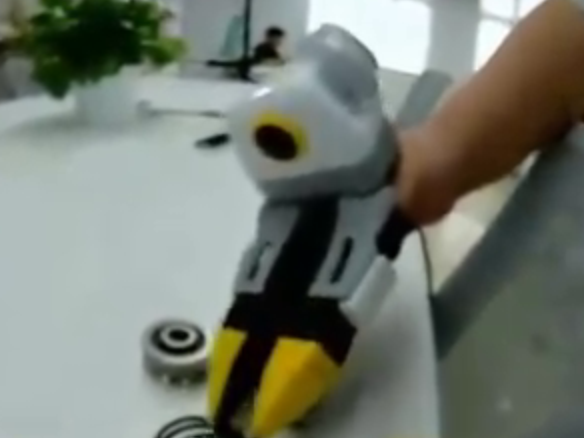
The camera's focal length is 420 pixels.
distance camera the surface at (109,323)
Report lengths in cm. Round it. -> 25
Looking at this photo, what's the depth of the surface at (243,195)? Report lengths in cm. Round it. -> 51
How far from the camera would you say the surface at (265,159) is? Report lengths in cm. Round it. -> 22
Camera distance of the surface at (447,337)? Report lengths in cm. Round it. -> 33
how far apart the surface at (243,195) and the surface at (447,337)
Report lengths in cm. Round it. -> 29
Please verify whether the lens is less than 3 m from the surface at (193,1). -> No.
